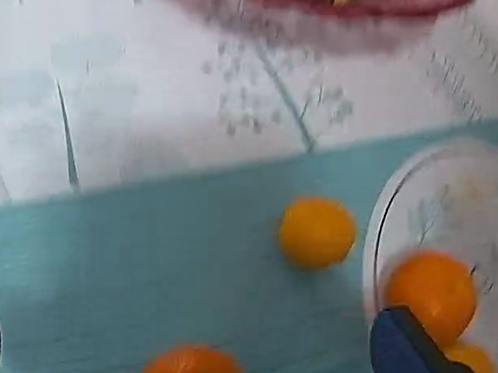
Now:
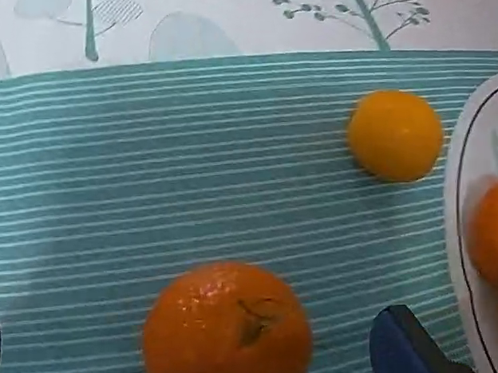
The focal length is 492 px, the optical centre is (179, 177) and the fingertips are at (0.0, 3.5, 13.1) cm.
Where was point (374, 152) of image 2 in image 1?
[297, 250]
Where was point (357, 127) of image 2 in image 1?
[284, 232]
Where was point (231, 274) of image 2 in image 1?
[190, 357]
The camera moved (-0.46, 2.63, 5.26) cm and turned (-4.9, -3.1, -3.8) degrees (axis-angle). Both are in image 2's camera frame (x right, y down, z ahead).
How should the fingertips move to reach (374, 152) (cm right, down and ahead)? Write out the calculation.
In image 1: (297, 250)
Lens distortion: large, but it mostly cancels out here
With the camera's turn undone = (297, 250) rotated by (4.9, 3.1, 3.8) degrees = (320, 217)
Parallax in y = 217 - 152 = 65 px
Pixels from centre = 217 - 177 = 40 px
Depth = (focal length * move down - pixels from centre * move ahead) / parallax = (492 * 2.63 - 40 * 5.26) / 65 = (1293.96 - 210.4) / 65 = 1083.56 / 65 = 16.7 cm
Right of the camera ≈ 7.0 cm
Down from the camera ≈ -0.9 cm
From the fingertips = (right, down, depth) - fingertips = (7.0, -0.9, 16.7) - (0.0, 3.5, 13.1) = (7.0, -4.4, 3.6) cm
Is that point where the fingertips would close? no
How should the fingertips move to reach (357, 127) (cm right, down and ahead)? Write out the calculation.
In image 1: (284, 232)
Lens distortion: small
With the camera's turn undone = (284, 232) rotated by (4.9, 3.1, 3.8) degrees = (309, 198)
Parallax in y = 198 - 127 = 71 px
Pixels from centre = 198 - 177 = 21 px
Depth = (focal length * move down - pixels from centre * move ahead) / parallax = (492 * 2.63 - 21 * 5.26) / 71 = (1293.96 - 110.46) / 71 = 1183.5 / 71 = 16.7 cm
Right of the camera ≈ 6.3 cm
Down from the camera ≈ -1.8 cm
From the fingertips = (right, down, depth) - fingertips = (6.3, -1.8, 16.7) - (0.0, 3.5, 13.1) = (6.3, -5.3, 3.6) cm
Is that point where the fingertips would close? no
